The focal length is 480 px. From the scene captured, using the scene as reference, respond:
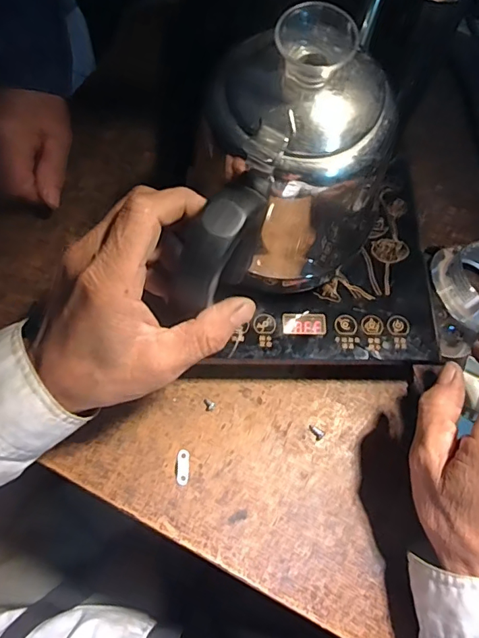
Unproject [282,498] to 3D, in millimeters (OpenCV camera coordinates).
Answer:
(31, 132, 353)

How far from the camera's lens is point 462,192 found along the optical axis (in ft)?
1.505

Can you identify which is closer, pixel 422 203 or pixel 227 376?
pixel 227 376

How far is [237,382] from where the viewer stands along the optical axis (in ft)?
1.244

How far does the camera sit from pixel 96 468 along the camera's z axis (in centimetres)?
35.1

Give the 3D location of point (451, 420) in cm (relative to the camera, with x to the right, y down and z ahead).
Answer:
(12.7, 6.1, 28.8)

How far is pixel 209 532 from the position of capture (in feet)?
1.119

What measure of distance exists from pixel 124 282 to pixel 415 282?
235mm

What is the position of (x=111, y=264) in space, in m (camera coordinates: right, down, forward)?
(-0.062, -0.027, 0.235)

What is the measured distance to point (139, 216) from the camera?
0.776ft

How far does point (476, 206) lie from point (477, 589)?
33.0 cm

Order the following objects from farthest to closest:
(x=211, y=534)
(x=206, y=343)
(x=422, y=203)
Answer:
(x=422, y=203) → (x=211, y=534) → (x=206, y=343)

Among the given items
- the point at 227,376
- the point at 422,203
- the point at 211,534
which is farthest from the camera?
the point at 422,203

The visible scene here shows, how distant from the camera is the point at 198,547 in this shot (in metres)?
0.337

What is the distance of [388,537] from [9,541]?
0.470 m

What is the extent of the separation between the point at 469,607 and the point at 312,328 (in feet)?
0.629

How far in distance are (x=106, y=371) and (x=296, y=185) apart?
0.150 metres

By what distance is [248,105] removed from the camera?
0.806 feet

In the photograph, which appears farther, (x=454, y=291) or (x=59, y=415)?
(x=454, y=291)

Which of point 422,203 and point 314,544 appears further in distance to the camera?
point 422,203

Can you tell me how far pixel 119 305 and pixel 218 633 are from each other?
465mm

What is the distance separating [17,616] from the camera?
19.28 inches

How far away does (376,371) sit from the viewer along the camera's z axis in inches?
15.27
